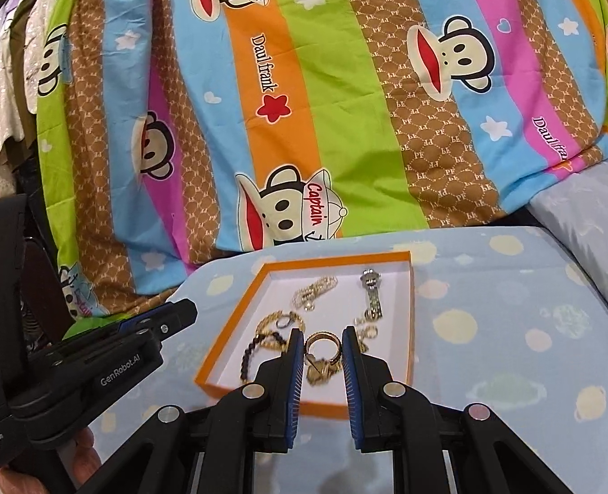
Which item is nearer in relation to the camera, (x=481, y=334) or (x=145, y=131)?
(x=481, y=334)

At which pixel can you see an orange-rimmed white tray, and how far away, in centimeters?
(218, 367), 28.3 centimeters

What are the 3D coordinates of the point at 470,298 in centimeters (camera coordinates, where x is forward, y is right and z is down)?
(26.7, 18.4, 5.4)

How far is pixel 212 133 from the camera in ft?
1.709

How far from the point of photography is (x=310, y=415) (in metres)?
0.213

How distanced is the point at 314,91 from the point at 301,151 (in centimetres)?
13.5

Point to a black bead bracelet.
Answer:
[252,356]

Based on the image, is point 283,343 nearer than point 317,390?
No

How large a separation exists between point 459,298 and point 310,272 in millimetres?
201

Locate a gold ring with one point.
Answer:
(322, 343)

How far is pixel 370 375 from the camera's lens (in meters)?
0.083

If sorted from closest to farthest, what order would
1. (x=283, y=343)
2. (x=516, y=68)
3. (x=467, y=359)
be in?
(x=467, y=359) → (x=283, y=343) → (x=516, y=68)

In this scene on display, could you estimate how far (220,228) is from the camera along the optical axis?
1.908 feet

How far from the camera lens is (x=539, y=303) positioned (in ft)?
0.716

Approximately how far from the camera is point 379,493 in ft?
0.447

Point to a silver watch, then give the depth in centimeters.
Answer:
(372,298), 31.1 centimeters

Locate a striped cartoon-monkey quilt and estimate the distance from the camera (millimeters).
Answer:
(322, 102), 501 millimeters

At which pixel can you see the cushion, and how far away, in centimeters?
(524, 349), 18.6 centimeters

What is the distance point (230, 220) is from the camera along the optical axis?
0.572 metres

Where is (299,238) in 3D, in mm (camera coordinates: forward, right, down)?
(506, -8, -16)

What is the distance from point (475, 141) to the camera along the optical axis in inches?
16.47

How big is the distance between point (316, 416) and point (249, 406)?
178 mm

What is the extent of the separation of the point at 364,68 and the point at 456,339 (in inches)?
20.06
